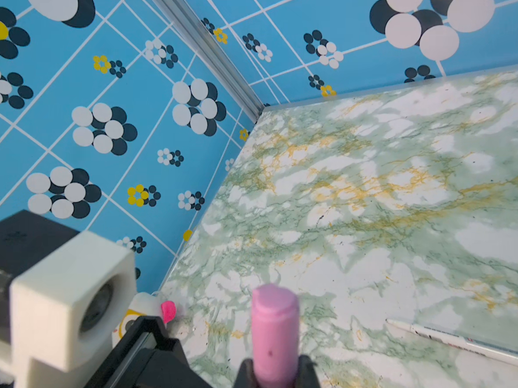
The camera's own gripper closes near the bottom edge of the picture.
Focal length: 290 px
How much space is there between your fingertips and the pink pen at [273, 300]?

Roughly 0.031 meters.

